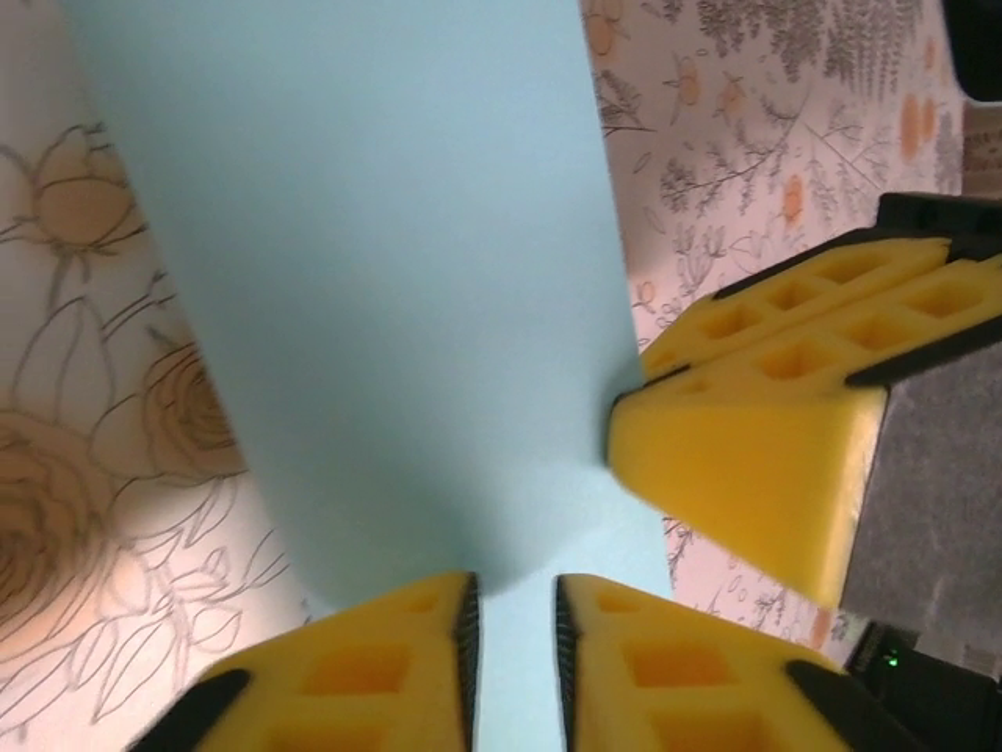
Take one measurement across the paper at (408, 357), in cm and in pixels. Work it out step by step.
Real span ≈ 6.9 cm
Opposite edges: (220, 391), (628, 318)
Apparent span = √((628 − 220)² + (391 − 318)²) = 414 px
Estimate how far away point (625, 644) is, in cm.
6.8
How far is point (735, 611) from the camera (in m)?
0.268
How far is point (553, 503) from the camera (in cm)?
10.2
